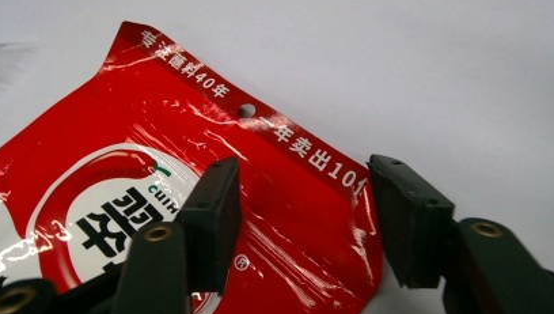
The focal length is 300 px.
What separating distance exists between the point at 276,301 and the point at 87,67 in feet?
0.518

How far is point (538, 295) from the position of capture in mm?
49

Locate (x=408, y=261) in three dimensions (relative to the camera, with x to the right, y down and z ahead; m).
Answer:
(0.032, 0.026, 0.072)

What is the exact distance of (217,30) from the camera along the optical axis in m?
0.169

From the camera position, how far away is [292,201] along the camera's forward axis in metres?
0.106

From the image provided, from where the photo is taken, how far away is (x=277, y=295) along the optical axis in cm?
9.5

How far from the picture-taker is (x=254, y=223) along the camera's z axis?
10.7 cm

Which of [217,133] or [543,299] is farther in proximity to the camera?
[217,133]

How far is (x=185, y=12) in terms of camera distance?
0.179m

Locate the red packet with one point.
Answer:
(196, 171)

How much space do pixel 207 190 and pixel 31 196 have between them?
0.309 feet

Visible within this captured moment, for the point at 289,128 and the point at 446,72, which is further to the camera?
the point at 446,72

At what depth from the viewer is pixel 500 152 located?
116mm

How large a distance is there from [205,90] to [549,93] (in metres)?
0.151

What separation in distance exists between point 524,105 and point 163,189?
15.7cm

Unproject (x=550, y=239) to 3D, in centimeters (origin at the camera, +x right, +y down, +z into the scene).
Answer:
(9.3, 2.8, 9.9)

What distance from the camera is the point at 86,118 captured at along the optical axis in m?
0.134

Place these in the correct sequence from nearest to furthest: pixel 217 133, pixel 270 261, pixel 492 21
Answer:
1. pixel 270 261
2. pixel 217 133
3. pixel 492 21
